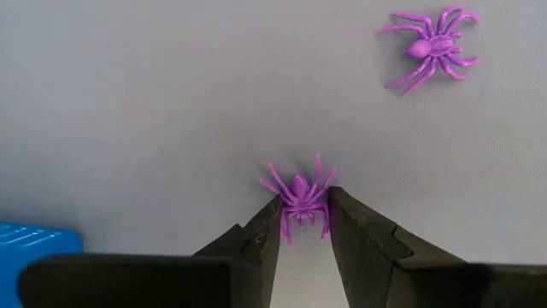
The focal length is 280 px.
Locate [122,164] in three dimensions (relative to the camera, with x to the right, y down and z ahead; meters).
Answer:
(-0.057, 0.003, 0.102)

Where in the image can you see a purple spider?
(300, 198)

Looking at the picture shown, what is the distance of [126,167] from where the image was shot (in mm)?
102

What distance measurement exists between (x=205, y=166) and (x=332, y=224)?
0.167 ft

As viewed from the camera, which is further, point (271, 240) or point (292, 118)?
point (292, 118)

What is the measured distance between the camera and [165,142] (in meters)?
0.099

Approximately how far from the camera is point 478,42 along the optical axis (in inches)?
3.47

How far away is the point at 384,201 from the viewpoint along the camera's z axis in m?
0.101

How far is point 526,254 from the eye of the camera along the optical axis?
0.338 ft

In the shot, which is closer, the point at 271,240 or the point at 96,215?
the point at 271,240

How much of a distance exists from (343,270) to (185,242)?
0.060 m

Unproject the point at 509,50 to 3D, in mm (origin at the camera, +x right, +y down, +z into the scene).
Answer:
(76, -34, 88)

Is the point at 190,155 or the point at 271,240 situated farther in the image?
the point at 190,155

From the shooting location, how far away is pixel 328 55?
0.091m

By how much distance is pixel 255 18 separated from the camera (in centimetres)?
8.9

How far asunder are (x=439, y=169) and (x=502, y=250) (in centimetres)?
4.1

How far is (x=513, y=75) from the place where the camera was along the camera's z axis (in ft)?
0.295

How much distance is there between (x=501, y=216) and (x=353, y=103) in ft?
0.227
